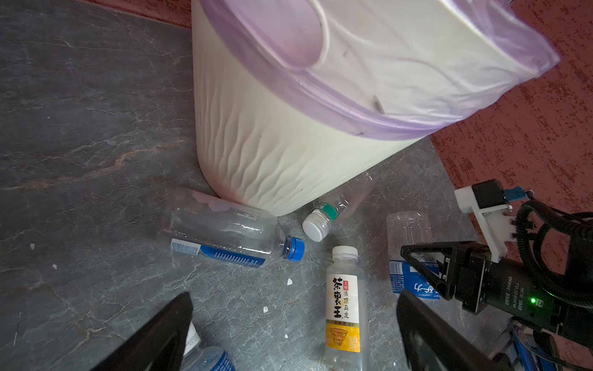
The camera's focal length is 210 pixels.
If the two objects switched spots, which would shift right in the camera's view, the blue-capped bottle at 235,233 or the white-capped bottle at 346,320?
the blue-capped bottle
Would denying that the white-capped bottle at 346,320 is to the right of the blue-capped bottle at 235,233 be a mistake?
yes
